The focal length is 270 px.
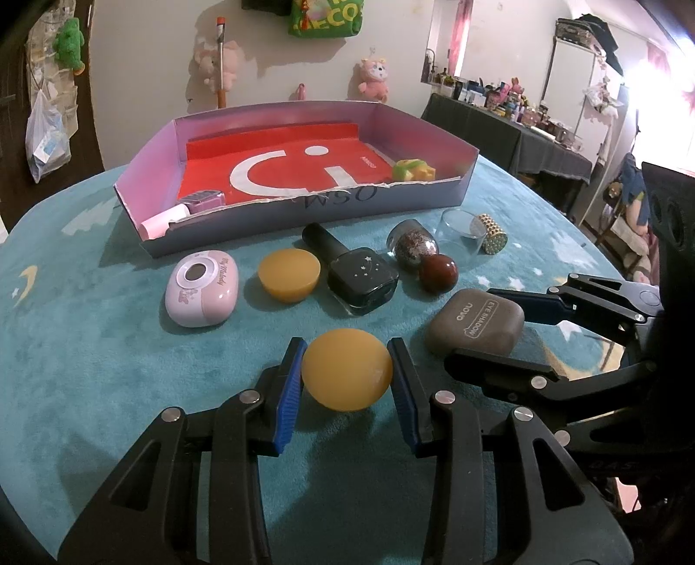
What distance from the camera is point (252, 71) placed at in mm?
899

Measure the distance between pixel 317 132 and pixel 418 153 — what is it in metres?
0.150

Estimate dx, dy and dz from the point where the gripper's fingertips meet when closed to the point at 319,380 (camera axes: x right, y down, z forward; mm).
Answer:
(-10, 5, -32)

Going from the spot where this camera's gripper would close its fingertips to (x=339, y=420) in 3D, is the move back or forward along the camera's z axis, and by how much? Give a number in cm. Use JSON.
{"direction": "back", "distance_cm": 1.8}

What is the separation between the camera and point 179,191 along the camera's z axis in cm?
24.2

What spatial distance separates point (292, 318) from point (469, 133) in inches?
54.27

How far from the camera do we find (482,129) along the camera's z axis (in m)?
1.019

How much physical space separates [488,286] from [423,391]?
13.9 cm

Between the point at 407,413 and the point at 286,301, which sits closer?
the point at 407,413

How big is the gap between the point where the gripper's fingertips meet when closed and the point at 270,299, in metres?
0.057

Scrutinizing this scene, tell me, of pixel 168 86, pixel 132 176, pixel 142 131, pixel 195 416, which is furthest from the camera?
pixel 142 131

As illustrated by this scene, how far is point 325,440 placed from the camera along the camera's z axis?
4.12 inches

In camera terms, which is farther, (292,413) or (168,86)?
(168,86)

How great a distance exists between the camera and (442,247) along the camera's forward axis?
194 mm

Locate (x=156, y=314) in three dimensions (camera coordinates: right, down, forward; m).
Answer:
(-0.119, 0.024, 0.138)

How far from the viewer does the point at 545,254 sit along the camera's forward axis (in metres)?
0.229

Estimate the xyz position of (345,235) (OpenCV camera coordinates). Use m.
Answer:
(0.000, -0.033, 0.208)

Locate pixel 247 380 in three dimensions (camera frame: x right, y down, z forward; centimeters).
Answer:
(-4.8, 5.1, 12.1)

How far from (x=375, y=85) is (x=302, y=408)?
4.581 ft

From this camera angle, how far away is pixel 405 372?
0.299 feet

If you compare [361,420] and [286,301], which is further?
[286,301]

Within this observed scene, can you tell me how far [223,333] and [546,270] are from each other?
0.915 feet

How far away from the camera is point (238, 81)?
91.0 centimetres

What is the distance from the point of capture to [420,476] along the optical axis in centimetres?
9.4

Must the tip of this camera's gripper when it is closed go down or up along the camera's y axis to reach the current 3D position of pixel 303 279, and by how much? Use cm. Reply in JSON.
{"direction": "up", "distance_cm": 3.4}

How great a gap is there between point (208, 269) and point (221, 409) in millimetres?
92

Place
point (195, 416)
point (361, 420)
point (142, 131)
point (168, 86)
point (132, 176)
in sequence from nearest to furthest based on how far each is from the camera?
1. point (195, 416)
2. point (361, 420)
3. point (132, 176)
4. point (168, 86)
5. point (142, 131)
